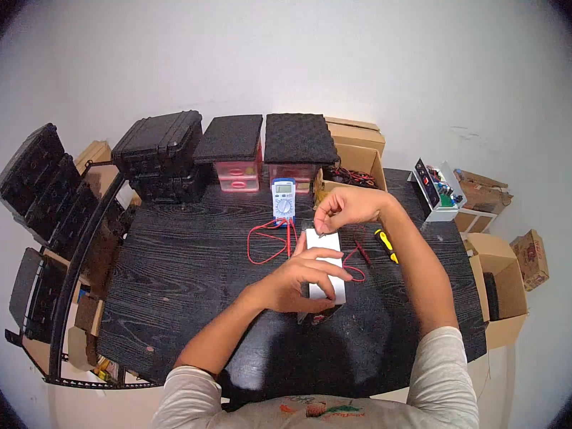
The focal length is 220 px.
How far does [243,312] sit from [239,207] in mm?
417

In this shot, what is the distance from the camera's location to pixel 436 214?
641 mm

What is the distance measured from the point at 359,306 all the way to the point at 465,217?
1.57m

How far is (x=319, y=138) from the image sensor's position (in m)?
0.62

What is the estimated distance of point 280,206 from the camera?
622 mm

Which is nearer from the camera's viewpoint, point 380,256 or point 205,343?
point 205,343

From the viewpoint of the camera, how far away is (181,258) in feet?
1.88

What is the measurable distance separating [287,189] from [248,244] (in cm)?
19.1

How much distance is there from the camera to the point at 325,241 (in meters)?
0.39

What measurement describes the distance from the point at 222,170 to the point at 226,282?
1.137ft

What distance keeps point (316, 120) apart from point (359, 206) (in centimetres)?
45.0

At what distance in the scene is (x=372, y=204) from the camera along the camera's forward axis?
34.6 centimetres

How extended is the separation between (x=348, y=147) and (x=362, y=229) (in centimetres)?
29.1

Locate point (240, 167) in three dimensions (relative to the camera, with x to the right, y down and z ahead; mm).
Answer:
(-142, -146, 663)

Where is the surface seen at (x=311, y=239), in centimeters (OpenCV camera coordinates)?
(4.7, 4.4, 39.1)

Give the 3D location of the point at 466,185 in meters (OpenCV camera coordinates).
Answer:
(1.366, -0.217, 1.227)

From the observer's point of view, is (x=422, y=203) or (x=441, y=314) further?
(x=422, y=203)

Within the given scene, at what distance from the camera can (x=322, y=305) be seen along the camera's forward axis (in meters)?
0.32

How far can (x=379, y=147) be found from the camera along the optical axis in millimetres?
937

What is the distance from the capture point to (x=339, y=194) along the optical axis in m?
0.37

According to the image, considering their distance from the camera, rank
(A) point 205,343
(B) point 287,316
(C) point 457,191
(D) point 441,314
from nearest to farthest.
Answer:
(D) point 441,314
(A) point 205,343
(B) point 287,316
(C) point 457,191

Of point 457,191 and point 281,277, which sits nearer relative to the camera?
point 281,277

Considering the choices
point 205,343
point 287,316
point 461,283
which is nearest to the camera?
point 205,343
